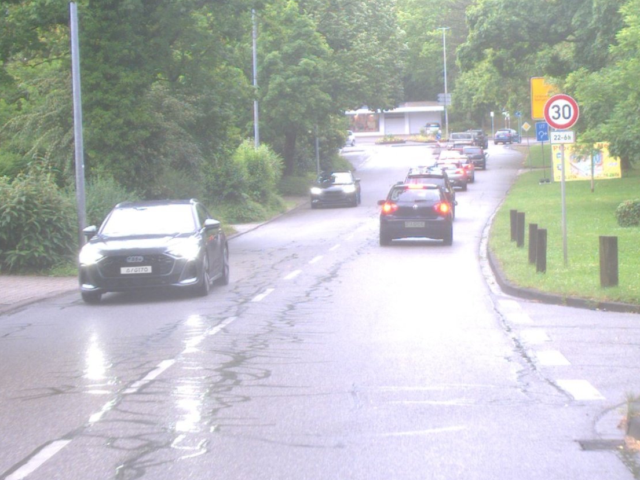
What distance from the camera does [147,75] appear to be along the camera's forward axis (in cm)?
4508

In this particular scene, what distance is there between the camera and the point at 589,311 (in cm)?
2488

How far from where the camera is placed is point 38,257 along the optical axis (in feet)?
122

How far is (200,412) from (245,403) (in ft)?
2.10

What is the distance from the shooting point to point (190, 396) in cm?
1475

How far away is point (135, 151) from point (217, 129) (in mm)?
12587

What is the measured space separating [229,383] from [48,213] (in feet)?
71.3

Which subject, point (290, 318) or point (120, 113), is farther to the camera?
point (120, 113)

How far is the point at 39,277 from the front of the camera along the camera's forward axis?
34.8 m

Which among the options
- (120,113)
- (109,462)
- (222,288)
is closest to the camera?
(109,462)

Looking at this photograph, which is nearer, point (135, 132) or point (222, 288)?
point (222, 288)

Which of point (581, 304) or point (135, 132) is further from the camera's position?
point (135, 132)

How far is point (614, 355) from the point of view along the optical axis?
18.3 meters

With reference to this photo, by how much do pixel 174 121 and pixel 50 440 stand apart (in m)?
35.6

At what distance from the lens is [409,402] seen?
14.5m

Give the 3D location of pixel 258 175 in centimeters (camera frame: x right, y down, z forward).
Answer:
(-214, -223, 6838)

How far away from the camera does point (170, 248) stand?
96.0 ft

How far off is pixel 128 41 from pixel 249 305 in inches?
799

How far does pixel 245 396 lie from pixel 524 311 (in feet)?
34.1

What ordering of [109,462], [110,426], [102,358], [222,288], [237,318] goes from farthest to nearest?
[222,288], [237,318], [102,358], [110,426], [109,462]

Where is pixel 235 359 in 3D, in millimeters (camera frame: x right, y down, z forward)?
(-767, 1073, 18027)

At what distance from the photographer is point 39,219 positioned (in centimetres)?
3706

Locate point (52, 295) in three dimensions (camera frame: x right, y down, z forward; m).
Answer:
(-4.06, 0.83, 30.19)
